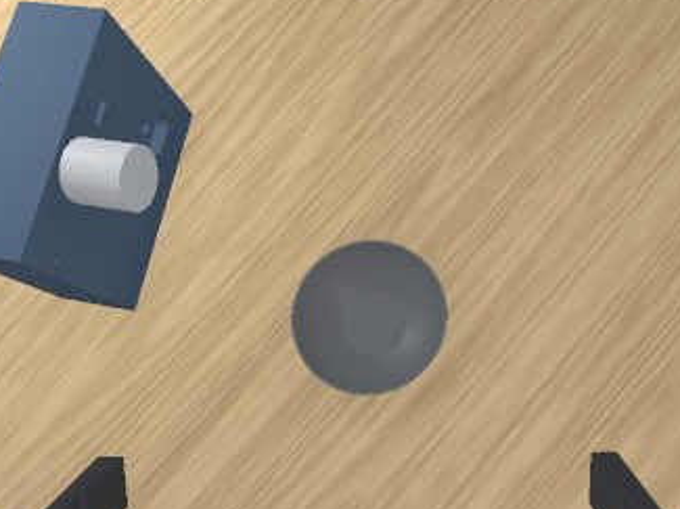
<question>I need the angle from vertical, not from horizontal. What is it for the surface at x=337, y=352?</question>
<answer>57 deg.</answer>
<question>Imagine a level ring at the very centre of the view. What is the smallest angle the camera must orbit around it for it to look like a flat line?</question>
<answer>69 deg.</answer>
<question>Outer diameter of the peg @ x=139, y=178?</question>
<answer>1.8 inches.</answer>
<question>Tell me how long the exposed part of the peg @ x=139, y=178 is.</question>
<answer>1.7 inches.</answer>
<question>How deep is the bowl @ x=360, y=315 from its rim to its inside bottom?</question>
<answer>1.1 inches.</answer>
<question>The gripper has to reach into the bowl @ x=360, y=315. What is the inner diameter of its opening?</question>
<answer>4.5 inches.</answer>
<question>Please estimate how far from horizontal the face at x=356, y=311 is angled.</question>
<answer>2 deg.</answer>
